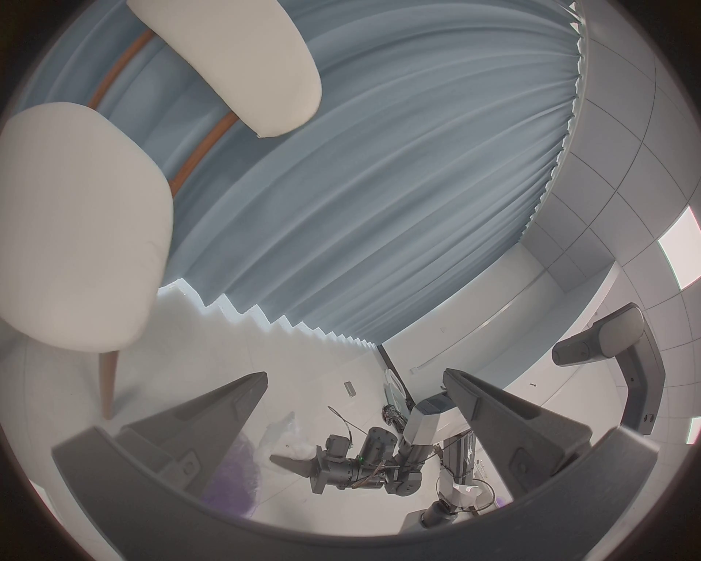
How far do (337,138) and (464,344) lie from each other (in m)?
2.78

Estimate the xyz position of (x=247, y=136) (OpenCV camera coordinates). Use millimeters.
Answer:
(-269, -377, 375)

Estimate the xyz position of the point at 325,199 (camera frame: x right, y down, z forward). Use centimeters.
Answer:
(-8.0, -25.2, 54.9)

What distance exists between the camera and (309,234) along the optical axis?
0.70m

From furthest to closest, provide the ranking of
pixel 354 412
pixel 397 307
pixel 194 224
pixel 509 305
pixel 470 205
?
pixel 509 305 → pixel 397 307 → pixel 354 412 → pixel 470 205 → pixel 194 224

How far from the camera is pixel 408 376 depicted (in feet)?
8.28

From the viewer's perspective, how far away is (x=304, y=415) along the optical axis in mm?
769

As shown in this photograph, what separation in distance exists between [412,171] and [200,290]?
939 millimetres

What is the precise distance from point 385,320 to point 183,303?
1.76m

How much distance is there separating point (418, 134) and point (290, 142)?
1.318 ft

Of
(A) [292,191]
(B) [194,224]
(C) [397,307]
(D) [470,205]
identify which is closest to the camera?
(B) [194,224]

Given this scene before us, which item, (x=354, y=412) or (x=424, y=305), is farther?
(x=424, y=305)

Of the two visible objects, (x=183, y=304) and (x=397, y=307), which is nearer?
(x=183, y=304)

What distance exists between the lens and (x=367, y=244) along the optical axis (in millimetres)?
871

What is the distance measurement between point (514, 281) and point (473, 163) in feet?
7.94

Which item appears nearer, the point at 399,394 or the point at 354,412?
the point at 354,412

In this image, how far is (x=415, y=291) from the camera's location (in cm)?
171.7

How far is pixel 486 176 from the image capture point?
2.808 ft

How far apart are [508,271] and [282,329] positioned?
10.116ft

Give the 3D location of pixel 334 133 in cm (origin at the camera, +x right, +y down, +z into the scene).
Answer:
(-5.1, -44.2, 47.4)

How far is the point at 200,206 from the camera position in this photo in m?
0.41

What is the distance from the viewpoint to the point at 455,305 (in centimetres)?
258.0

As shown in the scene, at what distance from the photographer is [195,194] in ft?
1.34
